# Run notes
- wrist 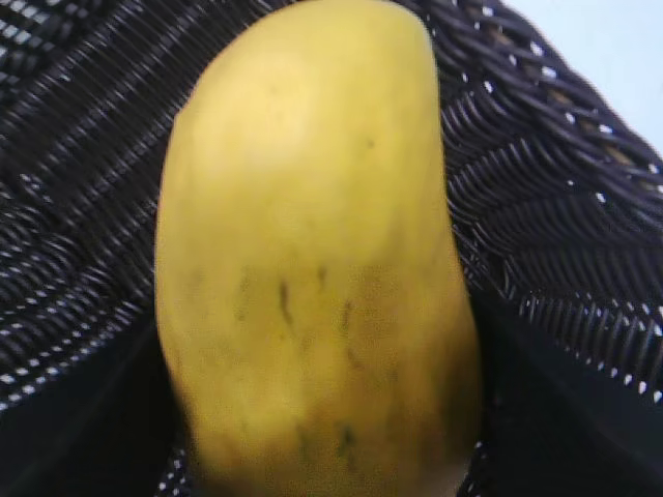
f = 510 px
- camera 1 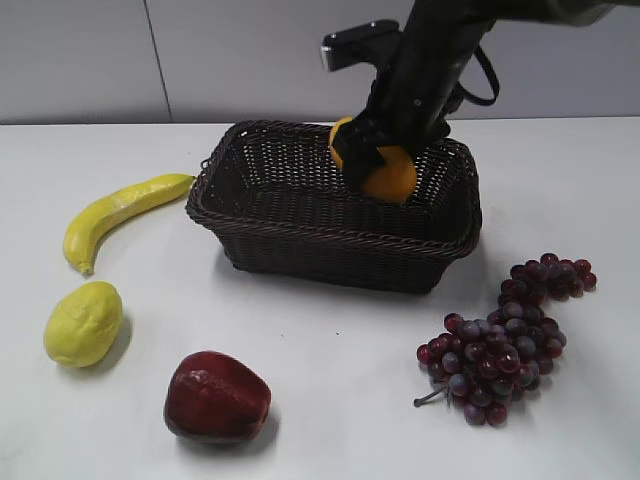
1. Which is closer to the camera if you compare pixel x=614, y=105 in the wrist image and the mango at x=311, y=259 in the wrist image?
the mango at x=311, y=259 in the wrist image
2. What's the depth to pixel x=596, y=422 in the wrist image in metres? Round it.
0.07 m
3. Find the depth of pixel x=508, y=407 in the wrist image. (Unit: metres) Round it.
0.10 m
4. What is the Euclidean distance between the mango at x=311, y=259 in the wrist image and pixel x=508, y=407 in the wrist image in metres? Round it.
0.05 m
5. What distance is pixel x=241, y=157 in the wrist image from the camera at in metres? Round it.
0.07 m
